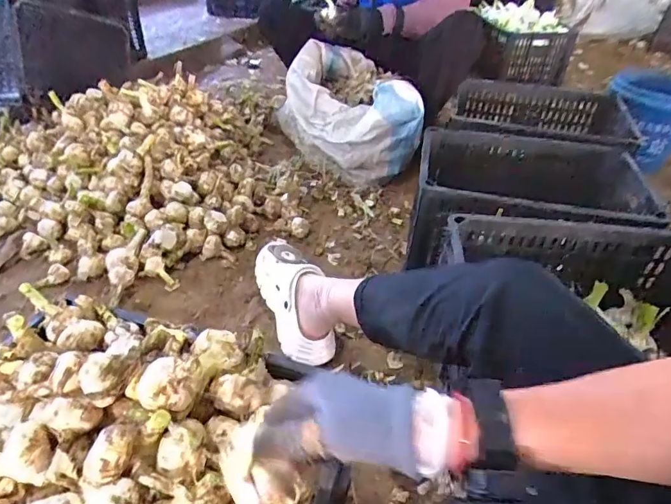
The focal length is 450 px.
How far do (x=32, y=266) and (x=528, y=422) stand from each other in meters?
1.112

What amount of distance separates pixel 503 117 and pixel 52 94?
1.340 metres

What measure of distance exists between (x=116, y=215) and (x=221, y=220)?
0.284 metres

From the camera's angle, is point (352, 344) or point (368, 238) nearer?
point (352, 344)

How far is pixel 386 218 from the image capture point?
119.8cm

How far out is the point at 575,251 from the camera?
82.9 centimetres

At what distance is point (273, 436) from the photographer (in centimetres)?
33.5

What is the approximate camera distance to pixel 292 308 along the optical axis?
0.819 m

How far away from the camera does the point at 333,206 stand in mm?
1246

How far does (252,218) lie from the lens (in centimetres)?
111.3

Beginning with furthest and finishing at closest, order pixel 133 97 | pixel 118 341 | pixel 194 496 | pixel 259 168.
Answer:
pixel 259 168
pixel 133 97
pixel 118 341
pixel 194 496

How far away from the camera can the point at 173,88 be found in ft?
4.282

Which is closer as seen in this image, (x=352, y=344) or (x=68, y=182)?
(x=352, y=344)

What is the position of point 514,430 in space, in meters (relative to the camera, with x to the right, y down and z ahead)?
(0.121, 0.121, 0.312)

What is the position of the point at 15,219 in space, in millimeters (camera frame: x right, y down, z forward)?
(-813, -82, 1123)

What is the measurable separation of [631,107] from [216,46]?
2.042 metres

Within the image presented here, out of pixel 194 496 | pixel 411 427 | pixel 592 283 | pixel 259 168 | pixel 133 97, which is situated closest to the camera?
pixel 411 427

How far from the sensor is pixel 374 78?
142.4cm

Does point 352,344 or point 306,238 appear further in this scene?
point 306,238

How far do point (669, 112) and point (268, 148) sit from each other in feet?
4.069

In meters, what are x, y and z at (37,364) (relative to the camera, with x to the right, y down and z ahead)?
(-0.333, 0.126, 0.495)

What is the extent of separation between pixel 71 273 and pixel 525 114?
127.0 centimetres

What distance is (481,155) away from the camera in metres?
1.072
